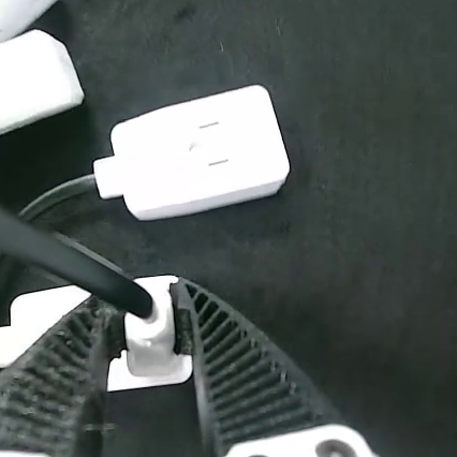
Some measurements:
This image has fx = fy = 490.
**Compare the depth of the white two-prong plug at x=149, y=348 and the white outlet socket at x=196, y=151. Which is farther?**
the white outlet socket

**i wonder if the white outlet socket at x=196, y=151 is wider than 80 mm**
nope

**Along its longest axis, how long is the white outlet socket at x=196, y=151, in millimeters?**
56 mm

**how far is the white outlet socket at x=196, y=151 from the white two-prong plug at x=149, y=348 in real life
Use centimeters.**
5.7 cm

